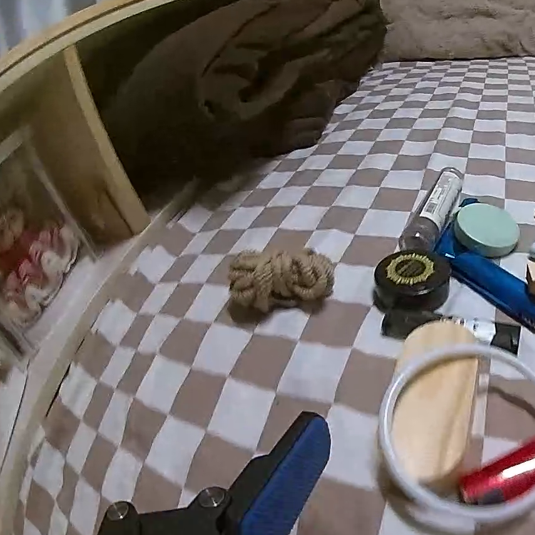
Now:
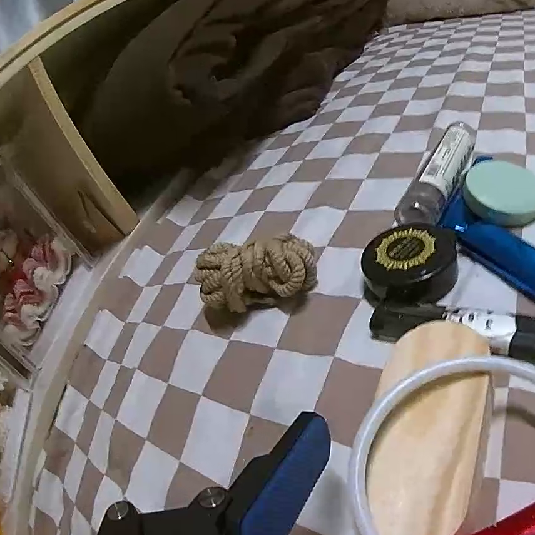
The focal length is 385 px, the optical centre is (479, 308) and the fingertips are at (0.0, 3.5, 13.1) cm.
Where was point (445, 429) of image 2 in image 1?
[447, 393]
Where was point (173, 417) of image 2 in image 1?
[196, 395]
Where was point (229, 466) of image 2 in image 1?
[256, 435]
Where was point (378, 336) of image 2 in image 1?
[387, 334]
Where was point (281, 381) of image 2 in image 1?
[305, 366]
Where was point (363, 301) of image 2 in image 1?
[373, 307]
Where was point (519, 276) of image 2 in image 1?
[497, 294]
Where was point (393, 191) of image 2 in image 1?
[393, 221]
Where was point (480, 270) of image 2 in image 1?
[466, 288]
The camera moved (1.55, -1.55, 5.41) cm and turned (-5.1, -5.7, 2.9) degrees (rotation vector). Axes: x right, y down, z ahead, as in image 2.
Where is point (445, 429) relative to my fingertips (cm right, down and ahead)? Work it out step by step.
Same point in image 1: (447, 393)
Lens distortion: small
With the camera's turn undone = (447, 393) rotated by (5.1, 5.7, -2.9) degrees = (489, 358)
Shift in y = 358 - 429 = -71 px
Pixels from centre = 358 - 308 = 50 px
Depth = (focal length · move down - pixels from centre · move ahead) / shift = (385 · (-1.55) - 50 · 5.41) / (-71) = (-596.75 - 270.5) / (-71) = -867.25 / (-71) = 12.2 cm
Right of the camera ≈ -1.1 cm
Down from the camera ≈ 4.0 cm
From the fingertips = (right, down, depth) - fingertips = (-1.1, 4.0, 12.2) - (0.0, 3.5, 13.1) = (-1.1, 0.5, -0.9) cm
Between the fingers? yes
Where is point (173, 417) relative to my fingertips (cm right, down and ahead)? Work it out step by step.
Same point in image 1: (196, 395)
Lens distortion: too large to triangulate
Depth ≈ 15.6 cm
Right of the camera ≈ -16.9 cm
Down from the camera ≈ 6.0 cm
From the fingertips = (right, down, depth) - fingertips = (-16.9, 6.0, 15.6) - (0.0, 3.5, 13.1) = (-16.9, 2.5, 2.5) cm
Between the fingers? no
